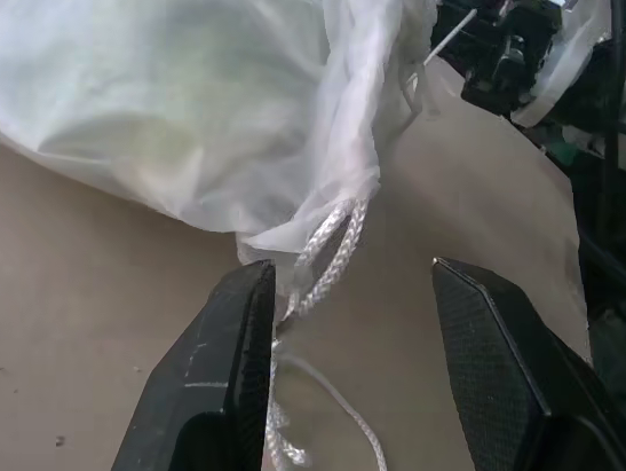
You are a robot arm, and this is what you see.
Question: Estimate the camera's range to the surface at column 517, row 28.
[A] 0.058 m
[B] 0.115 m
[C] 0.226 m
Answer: [C]

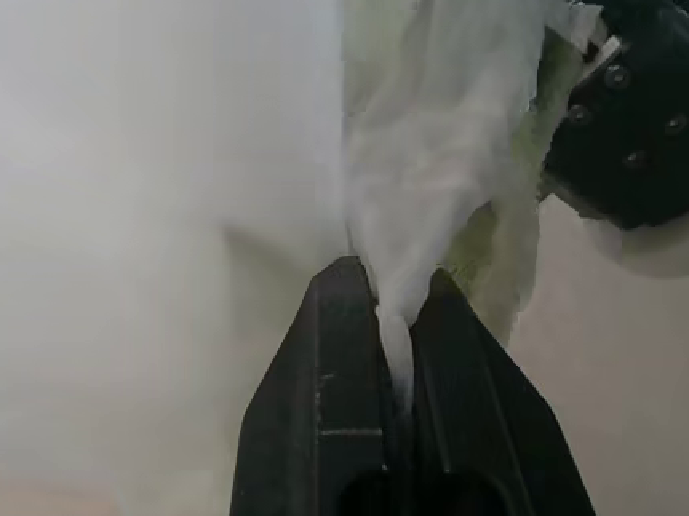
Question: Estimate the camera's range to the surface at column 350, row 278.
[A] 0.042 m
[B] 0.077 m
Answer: [B]

